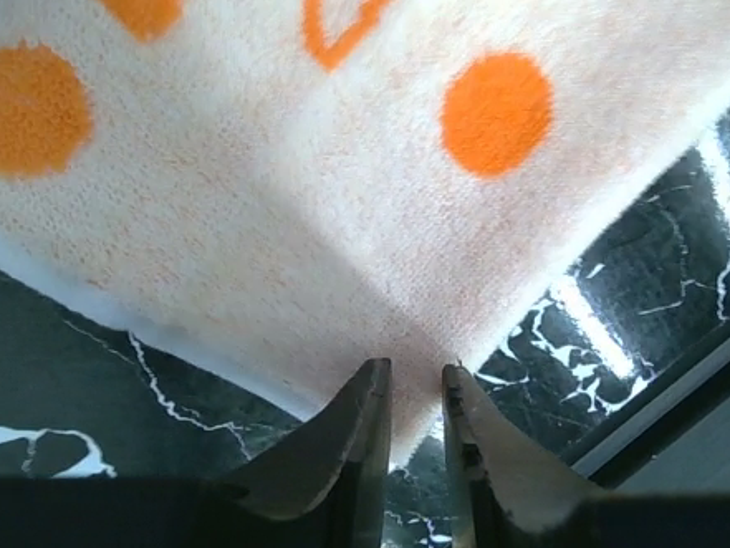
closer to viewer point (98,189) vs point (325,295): point (98,189)
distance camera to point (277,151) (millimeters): 131
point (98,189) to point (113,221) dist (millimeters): 7
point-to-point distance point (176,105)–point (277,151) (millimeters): 20
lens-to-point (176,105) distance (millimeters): 121
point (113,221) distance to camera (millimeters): 130
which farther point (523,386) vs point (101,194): point (523,386)
